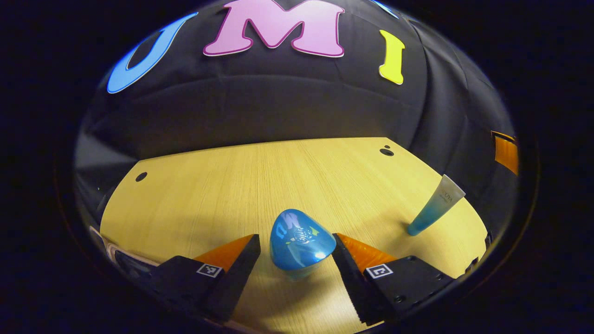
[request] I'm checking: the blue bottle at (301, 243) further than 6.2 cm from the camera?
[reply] Yep
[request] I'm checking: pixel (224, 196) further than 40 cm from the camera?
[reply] Nope
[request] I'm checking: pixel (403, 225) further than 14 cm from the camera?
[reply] Yep
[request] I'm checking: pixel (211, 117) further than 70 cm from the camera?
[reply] Nope
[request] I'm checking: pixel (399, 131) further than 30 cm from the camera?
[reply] Yep
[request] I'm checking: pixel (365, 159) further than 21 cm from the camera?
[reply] Yep
